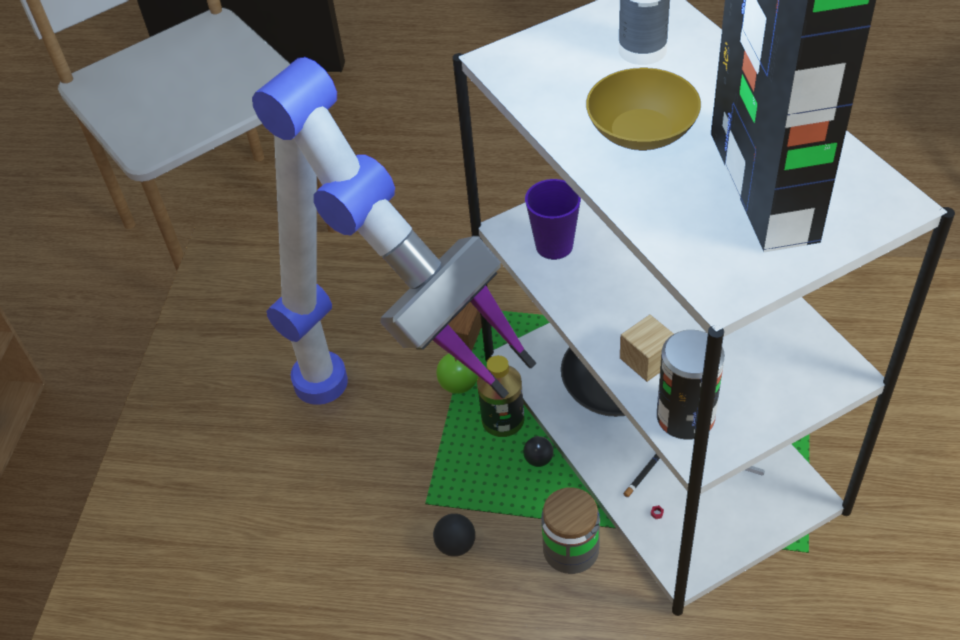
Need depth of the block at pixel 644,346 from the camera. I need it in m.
1.31

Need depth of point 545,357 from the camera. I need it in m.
1.72

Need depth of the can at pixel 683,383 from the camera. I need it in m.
1.20

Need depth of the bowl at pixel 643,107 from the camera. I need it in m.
1.22

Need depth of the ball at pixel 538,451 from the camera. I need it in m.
1.58

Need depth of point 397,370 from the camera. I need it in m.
1.74

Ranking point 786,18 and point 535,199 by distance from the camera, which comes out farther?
point 535,199

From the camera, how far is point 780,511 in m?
1.52

